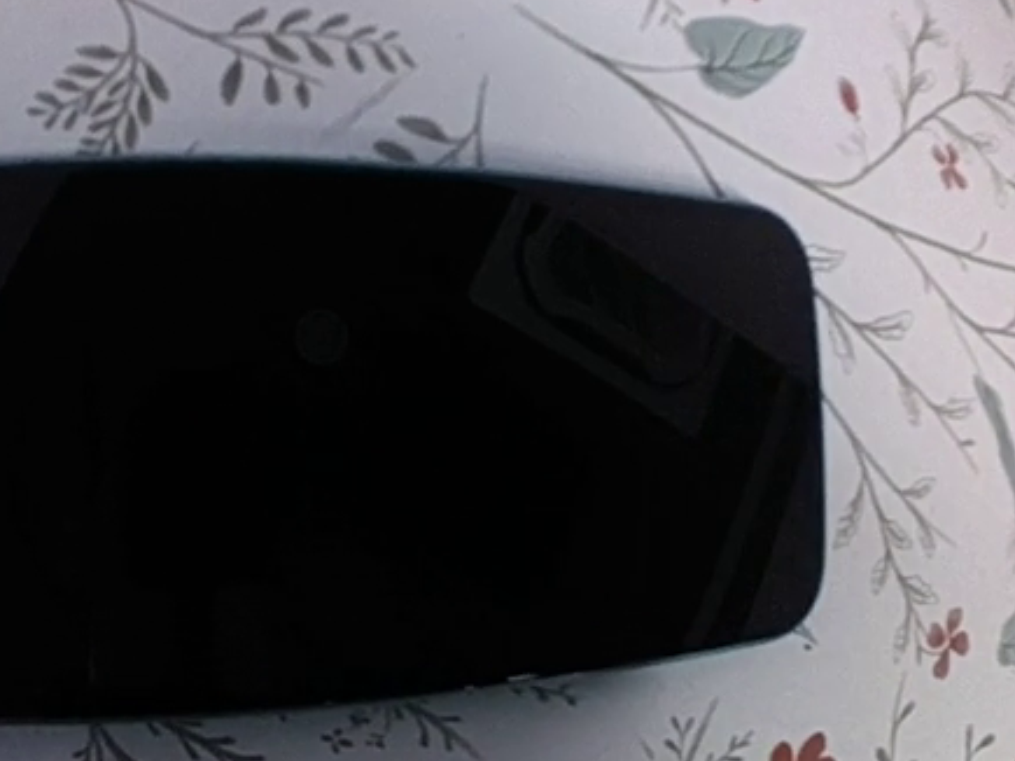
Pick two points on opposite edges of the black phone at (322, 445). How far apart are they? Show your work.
Actual size ≈ 7.0 cm
Opposite edges: (315, 164), (330, 701)
Apparent size = sqrt((330 - 315)^2 + (701 - 164)^2) = 537 px
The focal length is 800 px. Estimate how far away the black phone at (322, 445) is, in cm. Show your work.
Distance from the camera = focal length * actual size / apparent size = 800 * 7.0 / 537 = 10.4 cm
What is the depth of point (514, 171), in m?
0.12
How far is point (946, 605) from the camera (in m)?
0.14
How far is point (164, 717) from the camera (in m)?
0.10
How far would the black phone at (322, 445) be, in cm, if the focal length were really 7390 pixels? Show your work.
Distance from the camera = focal length * actual size / apparent size = 7390 * 7.0 / 537 = 96.3 cm
